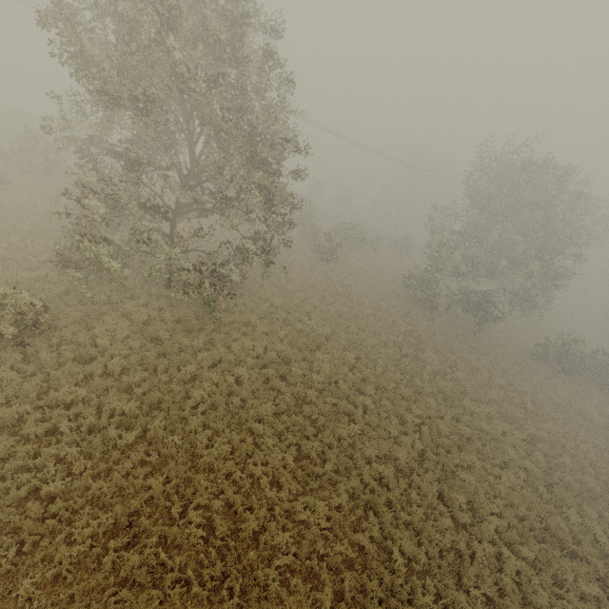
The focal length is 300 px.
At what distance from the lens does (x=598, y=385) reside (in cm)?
2673

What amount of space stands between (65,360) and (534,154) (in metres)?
31.9

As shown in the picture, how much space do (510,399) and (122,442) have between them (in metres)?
22.1

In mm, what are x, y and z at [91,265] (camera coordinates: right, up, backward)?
(-10035, 1818, -14367)

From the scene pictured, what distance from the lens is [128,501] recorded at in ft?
29.0

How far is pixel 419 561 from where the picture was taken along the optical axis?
1005 cm

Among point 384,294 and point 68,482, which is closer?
point 68,482

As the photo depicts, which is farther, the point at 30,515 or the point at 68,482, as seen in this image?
the point at 68,482

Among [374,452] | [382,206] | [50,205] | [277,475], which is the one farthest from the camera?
[382,206]

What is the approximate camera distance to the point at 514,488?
46.0 feet

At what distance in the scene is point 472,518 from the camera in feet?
39.4

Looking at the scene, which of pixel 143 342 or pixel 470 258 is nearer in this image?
pixel 143 342

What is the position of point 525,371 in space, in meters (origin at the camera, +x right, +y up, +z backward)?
(17.88, -5.42, -24.61)

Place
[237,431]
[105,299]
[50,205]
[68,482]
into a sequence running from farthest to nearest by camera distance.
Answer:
[50,205]
[105,299]
[237,431]
[68,482]

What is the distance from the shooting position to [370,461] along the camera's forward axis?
42.1 feet

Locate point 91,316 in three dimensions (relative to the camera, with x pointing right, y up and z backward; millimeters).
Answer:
(-9511, -532, -13617)

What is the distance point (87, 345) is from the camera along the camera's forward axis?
1282cm

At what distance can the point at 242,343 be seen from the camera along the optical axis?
16.1m

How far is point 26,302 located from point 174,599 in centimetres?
1093

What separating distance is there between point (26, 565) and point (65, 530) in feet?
2.80

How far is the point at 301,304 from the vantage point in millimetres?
21281

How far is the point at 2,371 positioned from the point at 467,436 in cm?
2012
